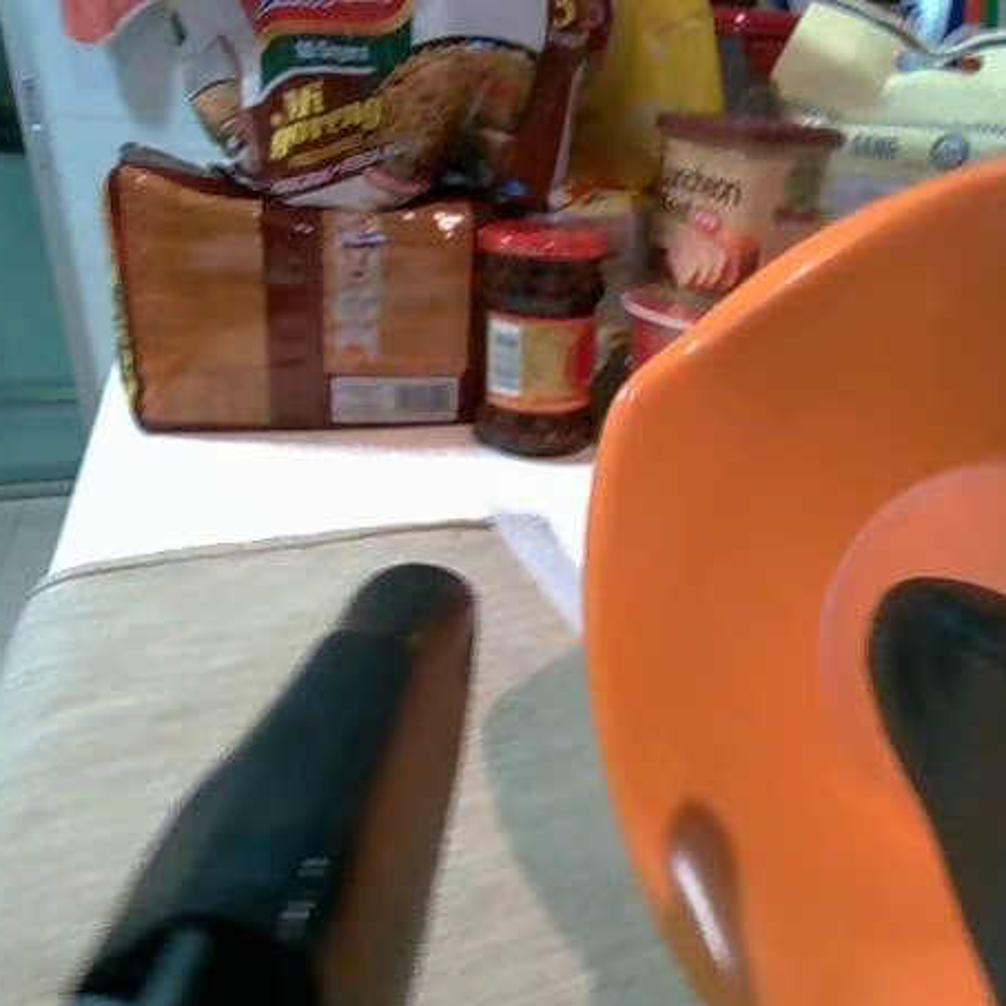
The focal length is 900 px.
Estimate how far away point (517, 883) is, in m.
0.215
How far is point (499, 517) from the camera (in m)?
0.391
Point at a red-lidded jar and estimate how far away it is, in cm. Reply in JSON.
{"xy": [541, 267], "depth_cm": 41.9}
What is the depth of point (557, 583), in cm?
34.6
